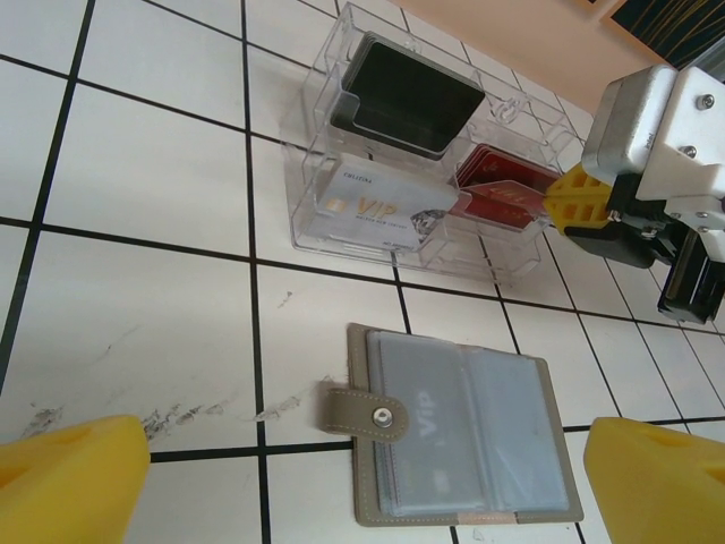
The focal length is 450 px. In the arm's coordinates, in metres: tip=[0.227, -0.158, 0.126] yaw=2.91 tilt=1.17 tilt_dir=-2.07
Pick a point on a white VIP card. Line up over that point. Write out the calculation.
White VIP card: pixel (376, 204)
Where the gripper would land: (206, 513)
Error right in the image ~ 0.049 m
Error up in the image ~ 0.150 m
Image right, in the arm's axes = (cos(yaw), sin(yaw)) = (cos(2.91), sin(2.91)) = (-0.973, 0.230)
Image up, in the arm's axes = (-sin(yaw), cos(yaw)) = (-0.230, -0.973)
Move = error right * image right + error up * image up = 0.049 * (-0.973, 0.230) + 0.150 * (-0.230, -0.973) = (-0.082, -0.135) m
Target = tip + move = (0.227, -0.158) + (-0.082, -0.135) = (0.145, -0.293) m
Length of the move = sqrt((-0.082)**2 + (-0.135)**2) = 0.158 m
Lined up before moving (within 0.02 m)? 0.158 >= 0.02, so no
